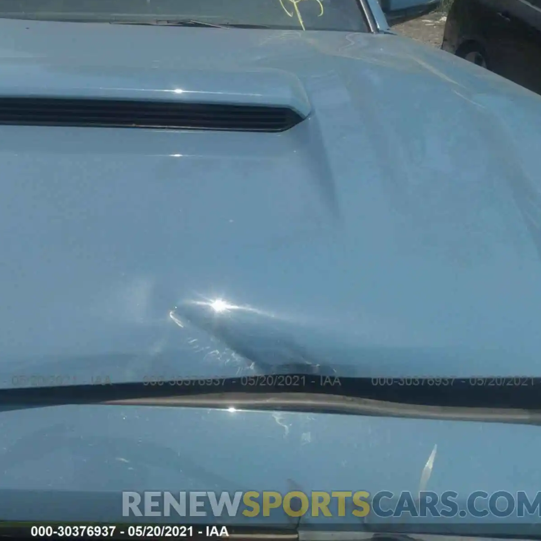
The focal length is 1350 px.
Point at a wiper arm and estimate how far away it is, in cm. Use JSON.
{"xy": [196, 24], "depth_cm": 351.1}
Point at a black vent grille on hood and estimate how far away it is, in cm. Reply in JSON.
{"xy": [127, 113], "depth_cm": 274.1}
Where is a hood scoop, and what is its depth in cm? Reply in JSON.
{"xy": [122, 98], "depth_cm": 273.0}
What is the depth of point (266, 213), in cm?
252.7
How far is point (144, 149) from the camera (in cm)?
265.6
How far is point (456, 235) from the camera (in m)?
2.522
